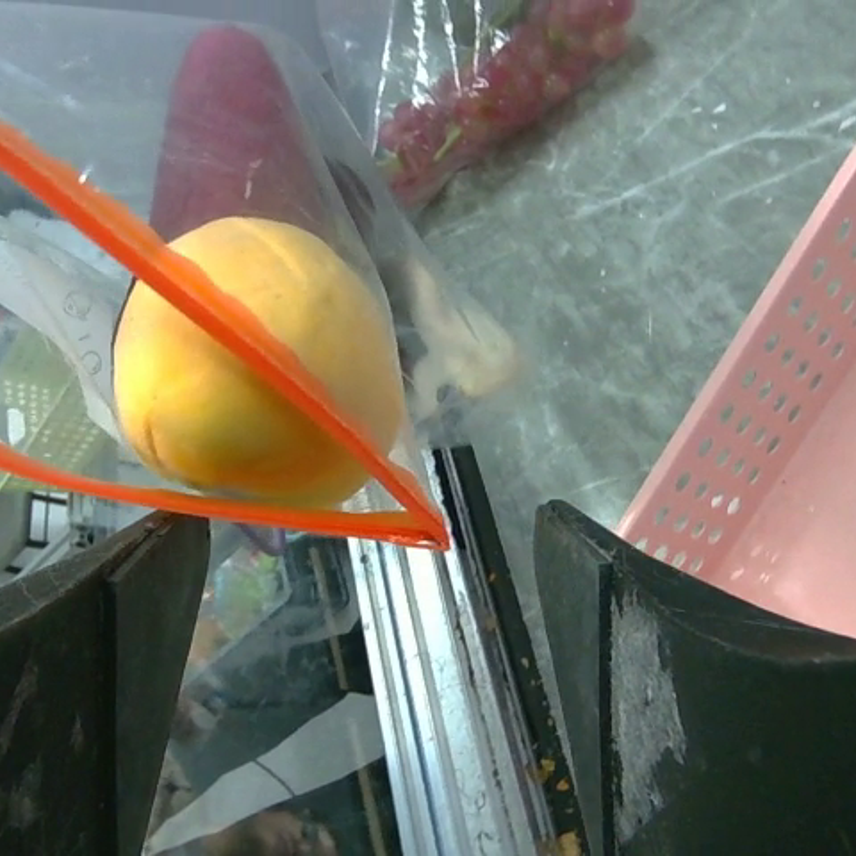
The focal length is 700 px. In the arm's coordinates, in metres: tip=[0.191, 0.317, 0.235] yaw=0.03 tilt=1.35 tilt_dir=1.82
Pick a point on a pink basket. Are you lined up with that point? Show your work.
Pink basket: pixel (799, 489)
Going straight down, the gripper lands at: (759, 601)
Error right in the image ≈ 0.025 m
Error up in the image ≈ 0.044 m
Image right, in the arm's axes = (cos(yaw), sin(yaw)) = (cos(0.03), sin(0.03)) = (1.000, 0.030)
Image up, in the arm's axes = (-sin(yaw), cos(yaw)) = (-0.030, 1.000)
Move = error right * image right + error up * image up = 0.025 * (1.000, 0.030) + 0.044 * (-0.030, 1.000) = (0.024, 0.045) m
New position = tip + move = (0.191, 0.317) + (0.024, 0.045) = (0.215, 0.362) m
Distance to move = sqrt(0.024^2 + 0.045^2) = 0.051 m
Lined up (within 0.02 m)? 0.051 >= 0.02, so no
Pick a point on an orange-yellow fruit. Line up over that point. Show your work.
Orange-yellow fruit: pixel (213, 400)
Going straight down, the gripper lands at: (759, 601)
Error right in the image ≈ 0.010 m (measured parallel to the ground, though from here the point appears left of the landing spot)
Error up in the image ≈ 0.006 m
Image right, in the arm's axes = (cos(yaw), sin(yaw)) = (cos(0.03), sin(0.03)) = (1.000, 0.030)
Image up, in the arm's axes = (-sin(yaw), cos(yaw)) = (-0.030, 1.000)
Move = error right * image right + error up * image up = 0.010 * (1.000, 0.030) + 0.006 * (-0.030, 1.000) = (0.010, 0.006) m
New position = tip + move = (0.191, 0.317) + (0.010, 0.006) = (0.201, 0.323) m
Distance to move = sqrt(0.010^2 + 0.006^2) = 0.012 m
Lined up before the move (within 0.02 m)? 0.012 < 0.02, so yes
